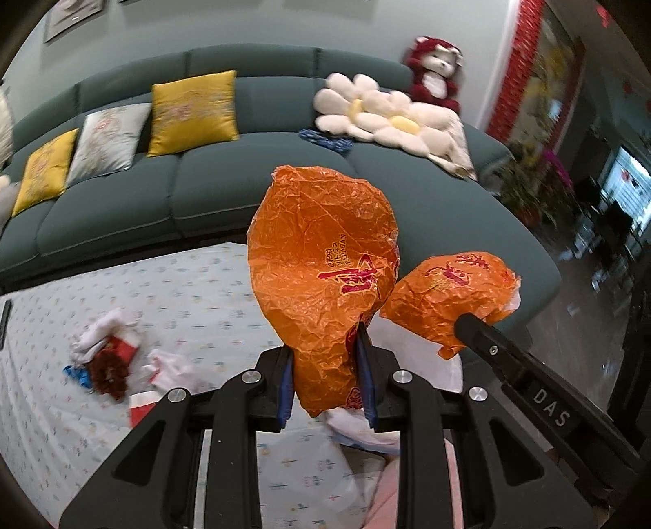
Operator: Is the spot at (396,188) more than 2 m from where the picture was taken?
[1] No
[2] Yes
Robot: 1
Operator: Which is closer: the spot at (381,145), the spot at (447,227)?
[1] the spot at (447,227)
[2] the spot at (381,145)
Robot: 1
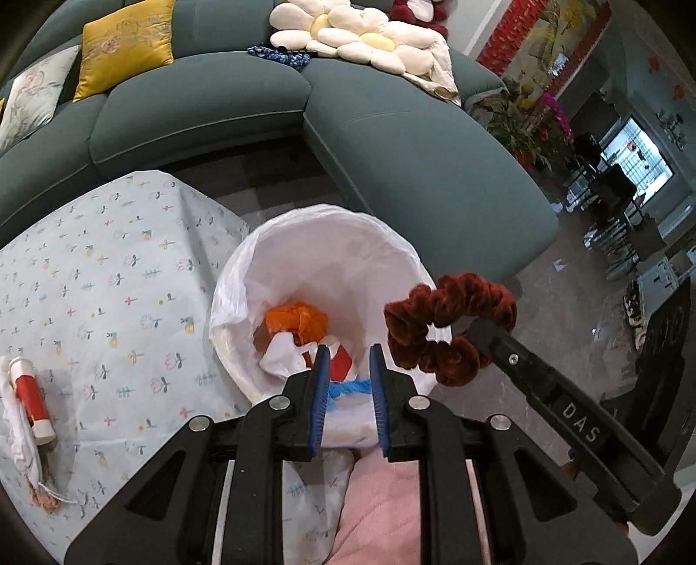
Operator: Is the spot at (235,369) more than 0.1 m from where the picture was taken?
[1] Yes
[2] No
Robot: 1
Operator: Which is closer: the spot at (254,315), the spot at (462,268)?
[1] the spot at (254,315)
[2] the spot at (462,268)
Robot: 1
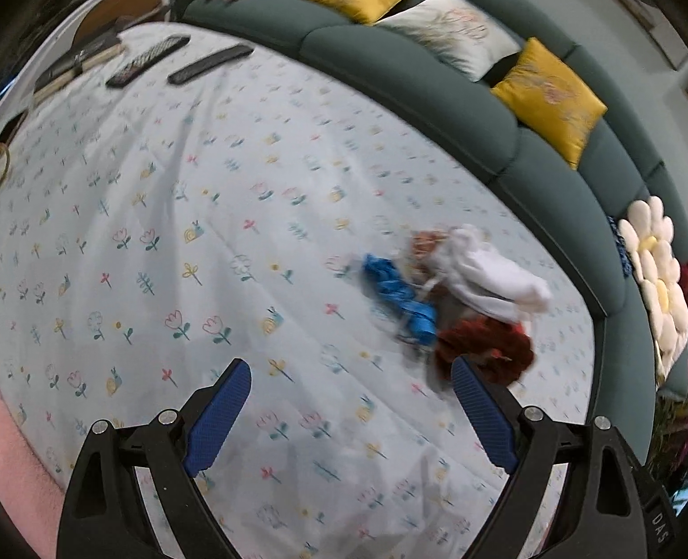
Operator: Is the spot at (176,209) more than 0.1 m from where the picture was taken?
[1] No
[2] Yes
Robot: 2
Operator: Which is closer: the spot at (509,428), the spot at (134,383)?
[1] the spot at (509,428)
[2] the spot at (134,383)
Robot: 1
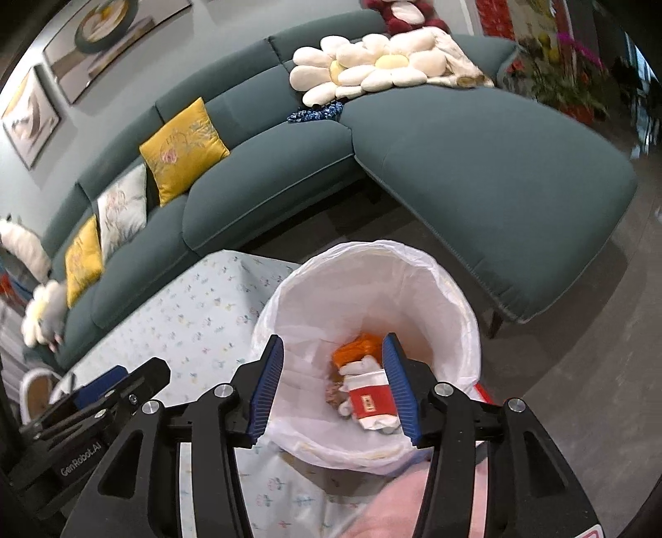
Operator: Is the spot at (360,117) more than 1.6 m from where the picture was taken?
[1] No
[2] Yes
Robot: 1
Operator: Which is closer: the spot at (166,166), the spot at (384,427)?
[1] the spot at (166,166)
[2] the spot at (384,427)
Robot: 2
